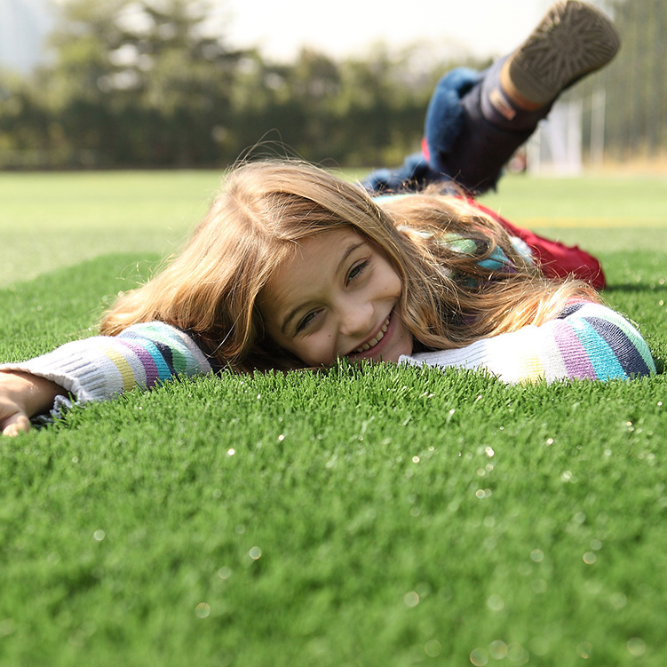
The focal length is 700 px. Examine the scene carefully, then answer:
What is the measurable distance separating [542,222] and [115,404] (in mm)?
6155

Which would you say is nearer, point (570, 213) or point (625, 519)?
point (625, 519)

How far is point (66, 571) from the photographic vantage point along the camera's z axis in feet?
2.80

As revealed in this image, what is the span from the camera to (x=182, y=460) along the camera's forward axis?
1.15 metres

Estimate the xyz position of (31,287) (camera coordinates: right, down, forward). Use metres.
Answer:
(-1.33, -0.20, 3.08)

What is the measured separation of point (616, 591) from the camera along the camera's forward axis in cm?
81

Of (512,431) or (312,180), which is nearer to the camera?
(512,431)

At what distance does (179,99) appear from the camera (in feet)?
116

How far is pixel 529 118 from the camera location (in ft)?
11.0

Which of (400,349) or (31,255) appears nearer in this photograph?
(400,349)

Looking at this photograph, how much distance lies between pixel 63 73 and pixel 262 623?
4400 centimetres

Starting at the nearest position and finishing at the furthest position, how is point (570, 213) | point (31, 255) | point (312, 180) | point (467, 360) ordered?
point (467, 360) < point (312, 180) < point (31, 255) < point (570, 213)

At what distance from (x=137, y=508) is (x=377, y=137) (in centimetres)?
3753

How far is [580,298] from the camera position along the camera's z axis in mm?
1965

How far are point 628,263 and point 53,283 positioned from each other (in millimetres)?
2782

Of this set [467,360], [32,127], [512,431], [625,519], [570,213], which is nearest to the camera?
[625,519]

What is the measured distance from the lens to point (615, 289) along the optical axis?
2.86 m

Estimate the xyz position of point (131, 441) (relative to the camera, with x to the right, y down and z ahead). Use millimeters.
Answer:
(-355, 191, 1231)

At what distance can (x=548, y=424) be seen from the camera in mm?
1266

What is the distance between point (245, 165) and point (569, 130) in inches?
1430

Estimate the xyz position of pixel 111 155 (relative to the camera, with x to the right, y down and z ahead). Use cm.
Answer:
(-1099, -879, 3464)

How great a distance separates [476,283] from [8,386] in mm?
1430

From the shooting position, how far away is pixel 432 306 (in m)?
1.99
